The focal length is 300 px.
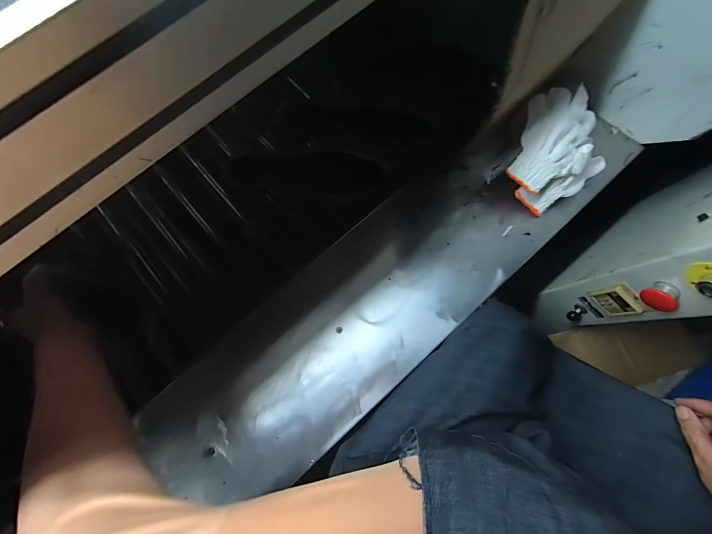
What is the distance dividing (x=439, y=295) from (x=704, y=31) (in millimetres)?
467

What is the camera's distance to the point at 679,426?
0.39 meters

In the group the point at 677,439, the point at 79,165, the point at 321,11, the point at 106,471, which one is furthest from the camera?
the point at 677,439

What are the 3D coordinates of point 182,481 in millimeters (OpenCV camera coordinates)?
(-245, 303, 428)

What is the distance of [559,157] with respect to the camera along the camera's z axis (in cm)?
44.7

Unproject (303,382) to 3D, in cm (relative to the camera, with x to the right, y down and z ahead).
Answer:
(-7.9, 17.4, 45.7)

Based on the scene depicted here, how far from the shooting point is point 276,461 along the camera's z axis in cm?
43.5

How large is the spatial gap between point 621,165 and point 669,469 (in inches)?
17.50

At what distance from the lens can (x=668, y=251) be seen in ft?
1.30

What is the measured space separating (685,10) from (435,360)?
0.54 m

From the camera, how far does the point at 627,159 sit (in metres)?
0.51

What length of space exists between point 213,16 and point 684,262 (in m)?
0.55

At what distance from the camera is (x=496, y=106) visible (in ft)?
1.20

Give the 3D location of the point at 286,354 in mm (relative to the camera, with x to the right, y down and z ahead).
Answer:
(-108, 137, 474)

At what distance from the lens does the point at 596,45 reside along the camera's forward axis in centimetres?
44.6

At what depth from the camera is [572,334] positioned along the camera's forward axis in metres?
0.67

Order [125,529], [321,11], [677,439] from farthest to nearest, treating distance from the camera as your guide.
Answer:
[677,439] → [125,529] → [321,11]

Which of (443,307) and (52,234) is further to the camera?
(443,307)

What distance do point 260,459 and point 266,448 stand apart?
0.055 feet

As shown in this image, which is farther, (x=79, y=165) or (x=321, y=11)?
(x=321, y=11)

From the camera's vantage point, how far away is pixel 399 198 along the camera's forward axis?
52.3 centimetres

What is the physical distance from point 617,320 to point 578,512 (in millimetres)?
437

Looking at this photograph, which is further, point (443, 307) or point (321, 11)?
point (443, 307)
